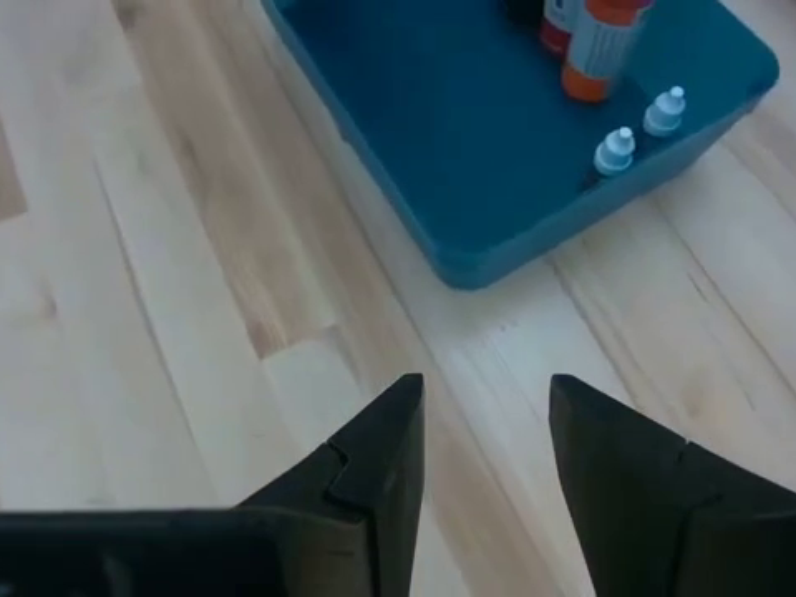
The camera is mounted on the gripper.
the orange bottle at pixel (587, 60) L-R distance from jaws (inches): right: 2.8
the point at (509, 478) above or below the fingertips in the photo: below
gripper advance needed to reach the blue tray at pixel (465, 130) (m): 0.237
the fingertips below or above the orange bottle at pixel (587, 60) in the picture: below
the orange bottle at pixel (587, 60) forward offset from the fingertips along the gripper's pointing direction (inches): 8.8
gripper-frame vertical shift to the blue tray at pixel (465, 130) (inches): up: 1.5
